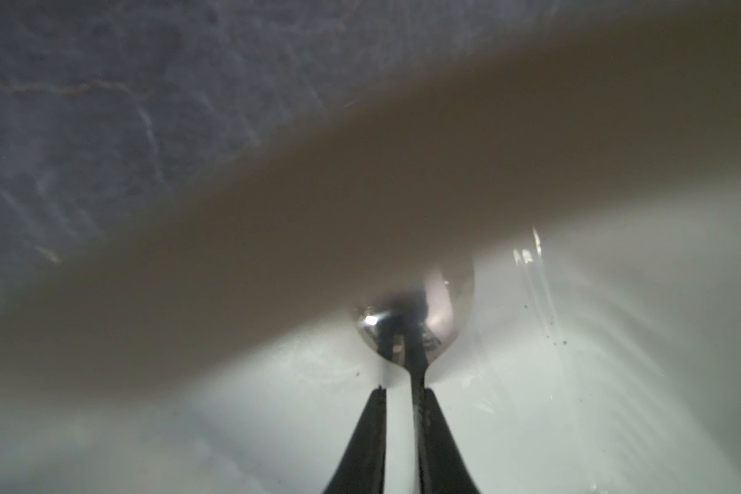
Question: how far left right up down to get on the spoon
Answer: Right by 0 cm; up by 2 cm.

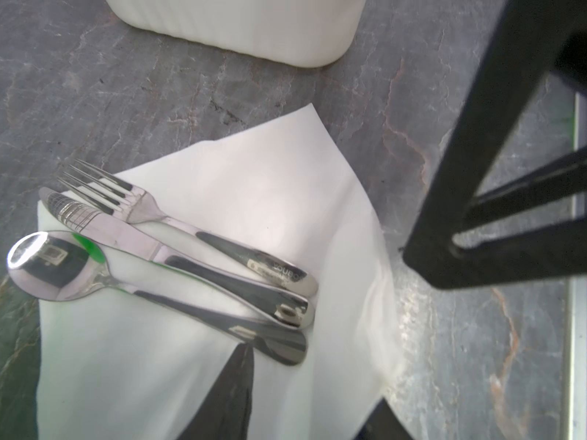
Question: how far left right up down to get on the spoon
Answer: Left by 13 cm; up by 0 cm.

